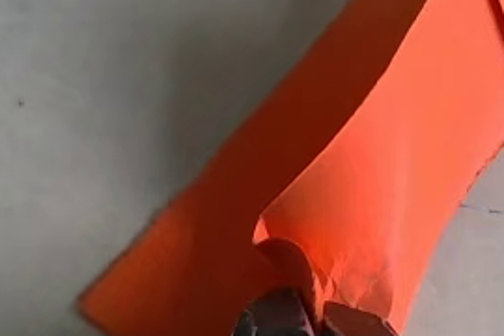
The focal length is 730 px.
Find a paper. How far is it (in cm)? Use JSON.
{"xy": [329, 198], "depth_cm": 10.4}
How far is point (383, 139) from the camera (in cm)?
10.6
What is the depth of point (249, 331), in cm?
8.5
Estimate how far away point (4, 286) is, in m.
0.094
